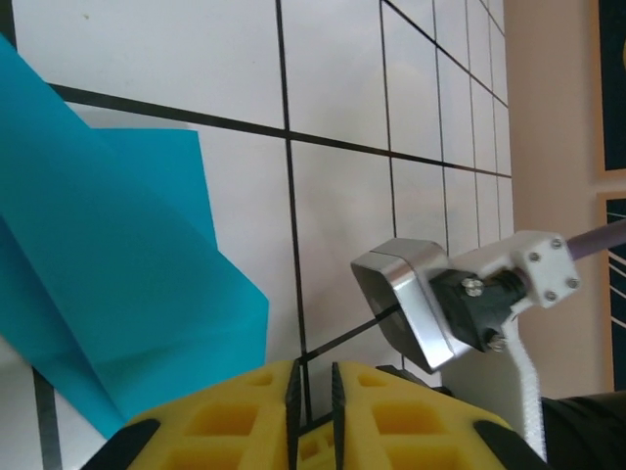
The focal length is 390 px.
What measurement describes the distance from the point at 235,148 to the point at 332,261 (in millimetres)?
77

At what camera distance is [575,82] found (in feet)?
1.812

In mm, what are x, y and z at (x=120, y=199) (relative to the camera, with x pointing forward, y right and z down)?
(102, -51, -10)

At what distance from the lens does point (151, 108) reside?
0.392 feet

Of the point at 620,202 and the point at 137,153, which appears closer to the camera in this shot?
the point at 137,153

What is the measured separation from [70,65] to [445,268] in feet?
0.407

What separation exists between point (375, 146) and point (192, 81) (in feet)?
0.423

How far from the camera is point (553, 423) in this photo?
5.85 inches

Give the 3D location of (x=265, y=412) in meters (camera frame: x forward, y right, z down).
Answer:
(0.067, -0.008, 0.030)

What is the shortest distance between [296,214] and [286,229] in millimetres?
10

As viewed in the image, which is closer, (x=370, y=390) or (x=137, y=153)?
(x=370, y=390)

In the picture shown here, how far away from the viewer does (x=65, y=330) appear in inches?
3.82

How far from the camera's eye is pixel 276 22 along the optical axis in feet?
0.544

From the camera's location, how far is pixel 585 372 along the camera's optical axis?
589mm

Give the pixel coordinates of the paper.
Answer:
(99, 255)

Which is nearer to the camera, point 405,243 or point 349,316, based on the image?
point 405,243

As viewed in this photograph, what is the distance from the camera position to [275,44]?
16.5 cm

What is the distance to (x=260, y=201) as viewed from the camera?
0.156 m
